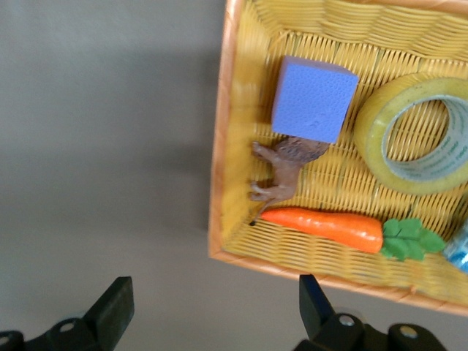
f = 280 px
[request] If the tape were pushed farther away from the gripper in the camera view, which side of the gripper would it end up on, left or right? Format: JSON
[reply] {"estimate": "right"}
[request] Which word, right or left, makes 'the tape is not to the ___ of the gripper' false from the camera's view? Format: JSON
[reply] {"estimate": "right"}
[request] Should a rope on the yellow basket at (384, 40) be pulled rightwards to centre it in the frame? Format: JSON
[reply] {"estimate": "no"}
